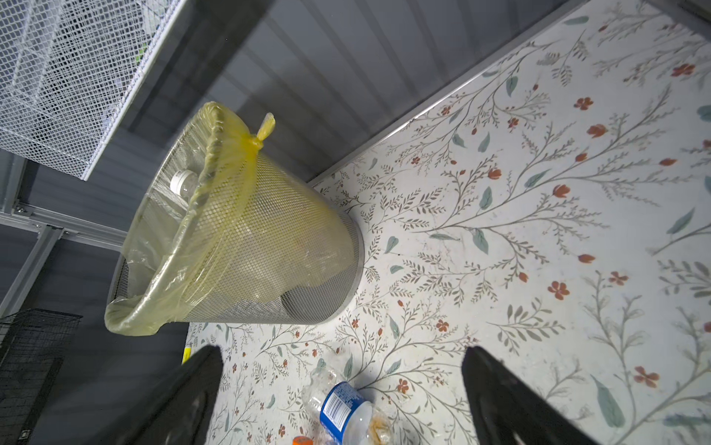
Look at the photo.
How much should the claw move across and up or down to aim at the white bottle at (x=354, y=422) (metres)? Right by 0.010m; down by 0.245m.
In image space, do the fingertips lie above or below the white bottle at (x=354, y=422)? Above.
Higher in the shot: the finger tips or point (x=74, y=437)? The finger tips.
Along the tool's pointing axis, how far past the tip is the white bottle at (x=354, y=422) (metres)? Roughly 0.100m.
